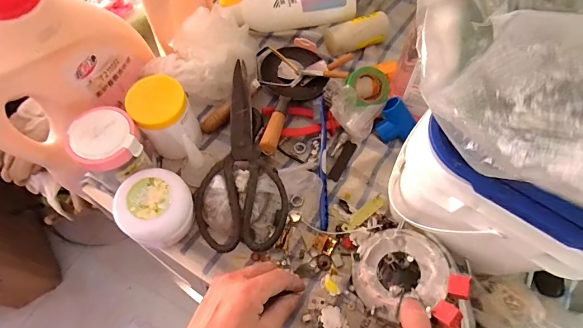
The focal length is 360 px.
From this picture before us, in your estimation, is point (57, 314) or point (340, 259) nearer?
point (340, 259)

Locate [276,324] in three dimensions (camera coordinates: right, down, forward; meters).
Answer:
(-0.015, 0.159, 0.356)

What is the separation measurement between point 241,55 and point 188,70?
7.9 cm

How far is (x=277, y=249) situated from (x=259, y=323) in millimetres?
119

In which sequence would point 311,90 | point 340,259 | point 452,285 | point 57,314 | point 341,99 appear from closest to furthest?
1. point 452,285
2. point 340,259
3. point 341,99
4. point 311,90
5. point 57,314

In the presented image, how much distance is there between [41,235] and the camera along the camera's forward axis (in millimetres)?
1133

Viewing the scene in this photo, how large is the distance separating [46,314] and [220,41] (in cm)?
134.6

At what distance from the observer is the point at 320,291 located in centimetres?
43.0

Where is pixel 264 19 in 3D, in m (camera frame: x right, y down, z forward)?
(-0.041, -0.223, 0.556)

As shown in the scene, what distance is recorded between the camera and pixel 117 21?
465mm

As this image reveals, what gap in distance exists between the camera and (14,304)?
3.958ft

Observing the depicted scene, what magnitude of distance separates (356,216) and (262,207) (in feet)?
0.396

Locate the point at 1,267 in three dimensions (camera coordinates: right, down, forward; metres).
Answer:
(-0.856, 0.305, 1.059)

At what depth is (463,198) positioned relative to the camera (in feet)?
0.985

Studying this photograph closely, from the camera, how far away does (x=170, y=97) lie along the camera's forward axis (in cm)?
42.1

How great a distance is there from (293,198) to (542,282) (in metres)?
0.319

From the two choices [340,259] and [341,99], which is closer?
[340,259]

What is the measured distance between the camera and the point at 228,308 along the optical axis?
0.335 metres

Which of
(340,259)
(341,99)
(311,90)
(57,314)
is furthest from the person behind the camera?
(57,314)

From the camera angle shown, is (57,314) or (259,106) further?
(57,314)

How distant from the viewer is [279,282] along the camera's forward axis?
0.364 metres

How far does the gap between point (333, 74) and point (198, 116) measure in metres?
0.207

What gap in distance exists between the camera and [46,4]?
0.364 m
